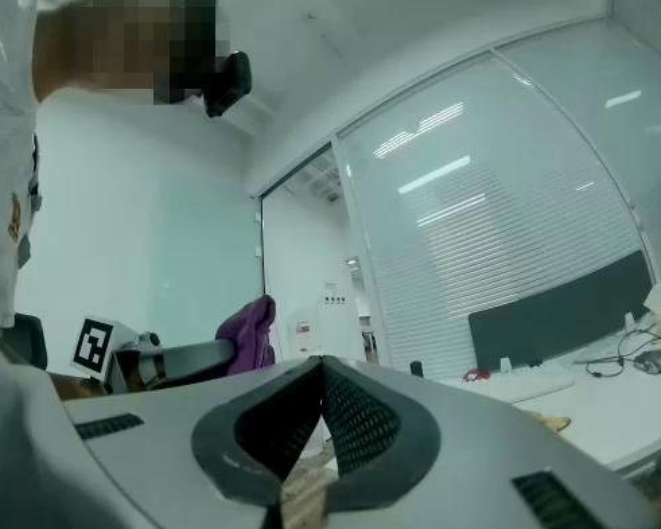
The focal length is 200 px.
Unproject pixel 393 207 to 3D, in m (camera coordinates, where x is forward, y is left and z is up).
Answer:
(1.025, -0.334, 0.295)

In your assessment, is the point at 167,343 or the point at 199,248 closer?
the point at 167,343

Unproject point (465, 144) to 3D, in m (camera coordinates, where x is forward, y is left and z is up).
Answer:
(0.838, -0.691, 0.598)

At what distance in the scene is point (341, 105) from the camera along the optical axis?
4.460 feet

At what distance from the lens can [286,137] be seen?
66.91 inches

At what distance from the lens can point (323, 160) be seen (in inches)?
60.23

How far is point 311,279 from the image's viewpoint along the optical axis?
2172 mm

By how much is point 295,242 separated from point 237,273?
80.9 cm

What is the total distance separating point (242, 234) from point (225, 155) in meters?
0.926

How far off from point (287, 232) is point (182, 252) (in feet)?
3.558

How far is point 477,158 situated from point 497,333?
2.586 ft

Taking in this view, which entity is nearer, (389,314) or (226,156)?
(389,314)

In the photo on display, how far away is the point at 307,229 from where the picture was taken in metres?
2.333

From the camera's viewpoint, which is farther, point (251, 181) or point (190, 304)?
point (251, 181)

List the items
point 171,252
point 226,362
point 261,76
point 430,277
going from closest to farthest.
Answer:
point 226,362 < point 430,277 < point 171,252 < point 261,76

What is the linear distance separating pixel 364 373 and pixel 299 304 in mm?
1981

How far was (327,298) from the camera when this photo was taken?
226.1cm

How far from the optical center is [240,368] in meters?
0.187

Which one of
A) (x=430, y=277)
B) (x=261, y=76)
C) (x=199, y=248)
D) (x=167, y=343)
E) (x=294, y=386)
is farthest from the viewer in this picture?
(x=261, y=76)

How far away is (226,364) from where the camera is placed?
0.633 ft

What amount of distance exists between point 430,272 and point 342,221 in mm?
2071

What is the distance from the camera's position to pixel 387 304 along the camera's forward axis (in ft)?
3.154

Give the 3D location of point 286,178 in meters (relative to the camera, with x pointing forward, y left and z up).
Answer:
(1.680, 0.389, 0.763)
